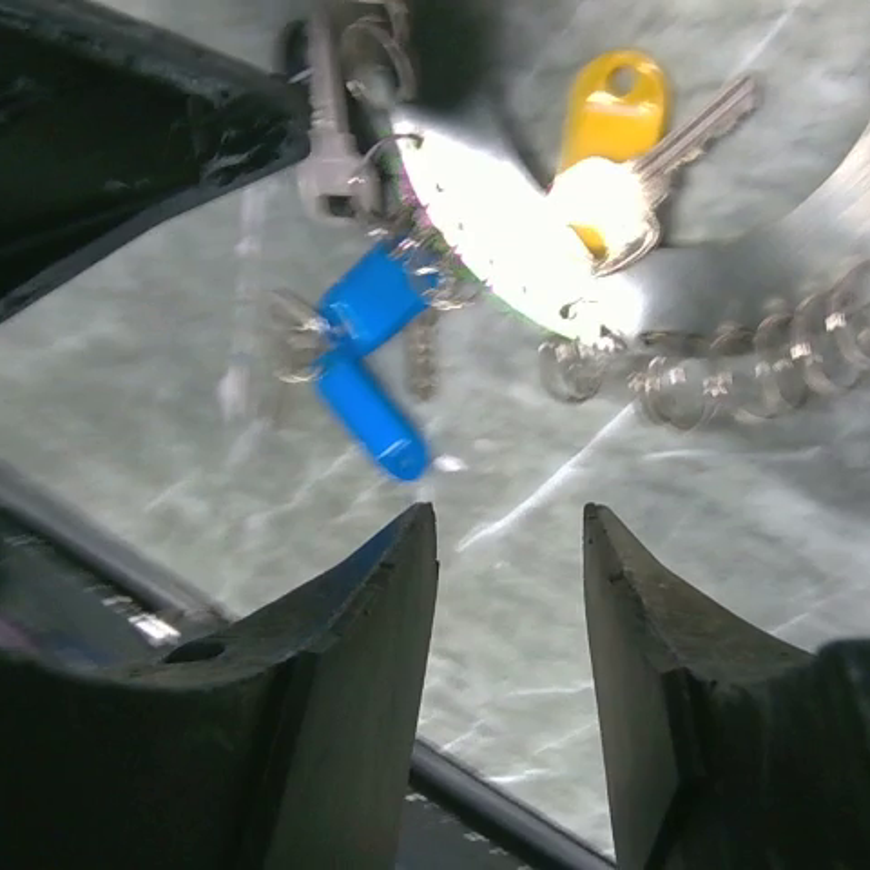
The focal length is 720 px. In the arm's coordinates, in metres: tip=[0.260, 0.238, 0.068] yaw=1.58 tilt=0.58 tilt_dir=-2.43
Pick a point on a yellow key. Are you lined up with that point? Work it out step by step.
Yellow key: pixel (620, 95)
Spot straight below the gripper: (597, 416)
Error right in the image ~ 0.005 m
Error up in the image ~ 0.080 m
Image right, in the arm's axes = (cos(yaw), sin(yaw)) = (cos(1.58), sin(1.58)) = (-0.009, 1.000)
Image up, in the arm's axes = (-sin(yaw), cos(yaw)) = (-1.000, -0.009)
Move = error right * image right + error up * image up = 0.005 * (-0.009, 1.000) + 0.080 * (-1.000, -0.009) = (-0.080, 0.004) m
Target = tip + move = (0.260, 0.238) + (-0.080, 0.004) = (0.180, 0.242) m
Distance to move = sqrt((-0.080)**2 + 0.004**2) = 0.080 m
Lined up (within 0.02 m)? 0.080 >= 0.02, so no
